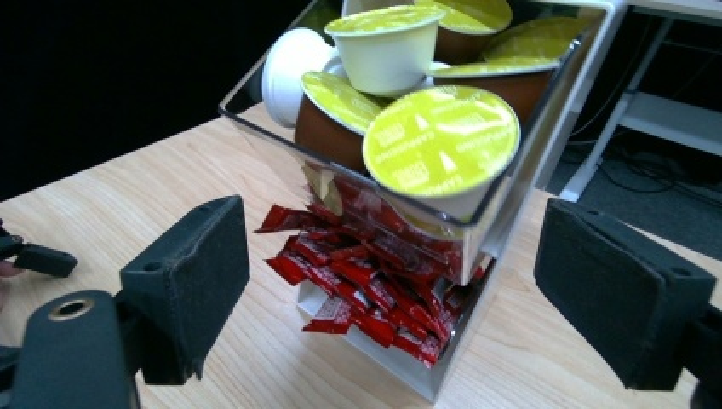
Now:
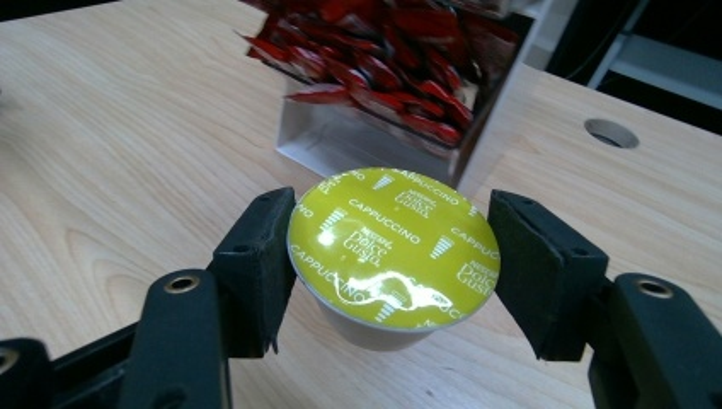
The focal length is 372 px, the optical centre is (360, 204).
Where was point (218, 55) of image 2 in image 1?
[247, 195]
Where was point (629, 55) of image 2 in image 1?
[636, 111]
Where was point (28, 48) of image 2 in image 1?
[93, 203]
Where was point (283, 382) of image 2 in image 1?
out of view
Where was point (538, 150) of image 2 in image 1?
[529, 287]
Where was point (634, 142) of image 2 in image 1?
hidden
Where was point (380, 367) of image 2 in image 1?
out of view
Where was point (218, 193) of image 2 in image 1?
[250, 356]
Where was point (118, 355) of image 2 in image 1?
on the gripper
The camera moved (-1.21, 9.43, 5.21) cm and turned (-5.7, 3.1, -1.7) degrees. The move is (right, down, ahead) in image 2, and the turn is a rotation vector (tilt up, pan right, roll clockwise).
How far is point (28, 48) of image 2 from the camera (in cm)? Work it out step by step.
Same point in image 1: (93, 203)
Lens distortion: small
With the camera's turn undone = (93, 203) rotated by (5.7, -3.1, 1.7) degrees = (60, 156)
Disparity in y = 156 − 48 = 108 px
Pixels from centre = 156 − 204 = -48 px
Depth = (focal length × move down − pixels from centre × move ahead) / disparity = (372 × 9.43 − (-48) × 5.21) / 108 = (3507.96 − (-250.08)) / 108 = 3758.04 / 108 = 34.8 cm
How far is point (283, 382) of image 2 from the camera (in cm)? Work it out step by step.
Same point in image 1: out of view, so can't triangulate
Depth by eye ≈ 16.5 cm
